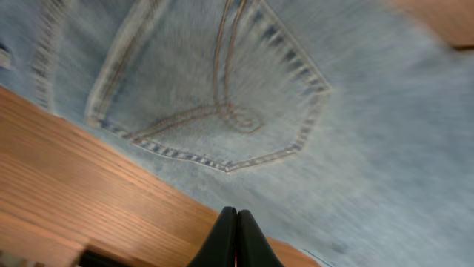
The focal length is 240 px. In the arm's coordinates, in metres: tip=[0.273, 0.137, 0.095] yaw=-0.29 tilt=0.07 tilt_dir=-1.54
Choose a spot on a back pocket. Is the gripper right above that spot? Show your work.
Back pocket: at (215, 104)
Spot straight below the gripper: (234, 108)
Error right in the image ≈ -0.014 m
Error up in the image ≈ 0.003 m
Image right, in the arm's axes = (cos(yaw), sin(yaw)) = (cos(-0.29), sin(-0.29)) = (0.958, -0.286)
Image up, in the arm's axes = (-sin(yaw), cos(yaw)) = (0.286, 0.958)
Move = error right × image right + error up × image up = -0.014 × (0.958, -0.286) + 0.003 × (0.286, 0.958) = (-0.013, 0.007) m
Goal = tip + move = (0.273, 0.137) + (-0.013, 0.007) = (0.260, 0.144) m
Length of the move = √((-0.013)² + 0.007²) = 0.015 m
Lined up (within 0.02 m)? 0.015 < 0.02, so yes
